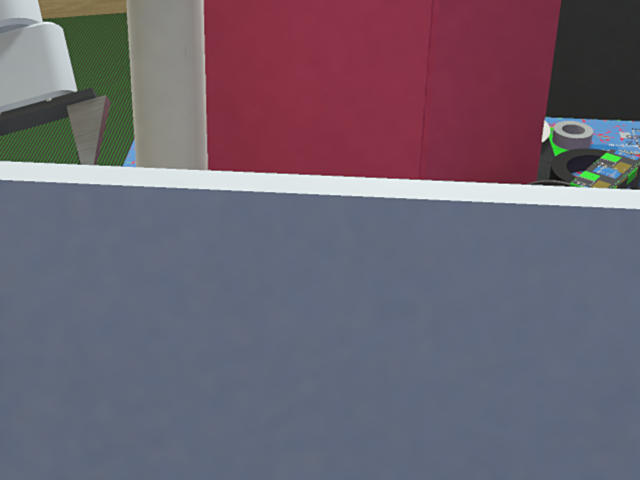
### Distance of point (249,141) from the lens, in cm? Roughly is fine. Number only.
130

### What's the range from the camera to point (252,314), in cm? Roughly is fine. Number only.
63

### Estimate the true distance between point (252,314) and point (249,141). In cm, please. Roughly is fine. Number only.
68

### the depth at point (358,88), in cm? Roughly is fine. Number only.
116

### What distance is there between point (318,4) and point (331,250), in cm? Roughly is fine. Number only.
59

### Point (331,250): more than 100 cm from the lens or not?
No.

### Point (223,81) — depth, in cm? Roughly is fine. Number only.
128

